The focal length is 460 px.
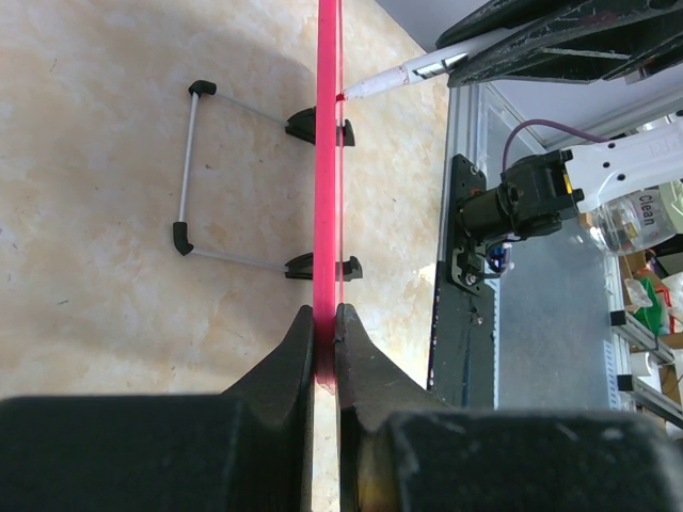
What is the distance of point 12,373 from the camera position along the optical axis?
0.855 ft

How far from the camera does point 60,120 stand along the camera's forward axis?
0.313 m

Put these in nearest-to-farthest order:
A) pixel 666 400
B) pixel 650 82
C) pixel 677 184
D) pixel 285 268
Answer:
pixel 285 268 < pixel 650 82 < pixel 677 184 < pixel 666 400

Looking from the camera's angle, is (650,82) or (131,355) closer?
(131,355)

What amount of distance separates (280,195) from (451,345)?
274 mm

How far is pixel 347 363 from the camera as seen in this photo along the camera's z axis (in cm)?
9.5

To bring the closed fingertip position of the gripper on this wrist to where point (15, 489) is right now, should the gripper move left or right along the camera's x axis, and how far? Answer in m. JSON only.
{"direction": "left", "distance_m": 0.017}

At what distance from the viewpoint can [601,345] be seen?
2.787 feet

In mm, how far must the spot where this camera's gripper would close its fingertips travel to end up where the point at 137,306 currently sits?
219

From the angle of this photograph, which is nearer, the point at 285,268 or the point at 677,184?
the point at 285,268

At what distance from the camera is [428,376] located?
0.511m

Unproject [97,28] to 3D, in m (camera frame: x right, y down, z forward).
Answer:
(-0.188, -0.176, 0.347)

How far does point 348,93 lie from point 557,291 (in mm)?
692

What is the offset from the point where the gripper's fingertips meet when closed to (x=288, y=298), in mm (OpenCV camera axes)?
(-43, 18, 260)

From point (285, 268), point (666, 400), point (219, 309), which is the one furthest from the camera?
point (666, 400)

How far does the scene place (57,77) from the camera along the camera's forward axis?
0.318 meters

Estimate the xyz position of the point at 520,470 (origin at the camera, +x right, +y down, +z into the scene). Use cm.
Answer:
(1.2, 1.4, 3.1)

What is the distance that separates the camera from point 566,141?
885mm

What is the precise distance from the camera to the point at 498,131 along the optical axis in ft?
2.571

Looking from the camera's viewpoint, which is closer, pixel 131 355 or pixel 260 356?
pixel 131 355

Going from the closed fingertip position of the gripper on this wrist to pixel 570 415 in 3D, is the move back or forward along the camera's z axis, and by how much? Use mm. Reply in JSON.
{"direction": "back", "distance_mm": 115}

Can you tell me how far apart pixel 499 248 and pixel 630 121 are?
37.1cm

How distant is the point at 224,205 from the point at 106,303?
0.126 m

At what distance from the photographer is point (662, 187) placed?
2.786 feet

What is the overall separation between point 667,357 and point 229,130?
1.052 m

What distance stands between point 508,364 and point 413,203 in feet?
0.832

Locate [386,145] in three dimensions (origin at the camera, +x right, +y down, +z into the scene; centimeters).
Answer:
(5.5, -13.5, 56.5)
